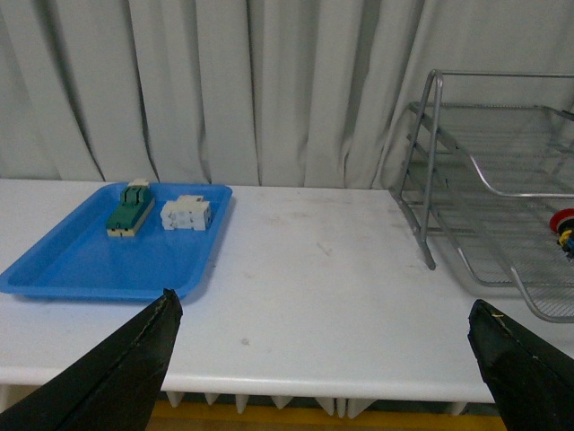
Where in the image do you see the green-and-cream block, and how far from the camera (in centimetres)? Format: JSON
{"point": [130, 208], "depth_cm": 66.3}
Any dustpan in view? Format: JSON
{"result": false}
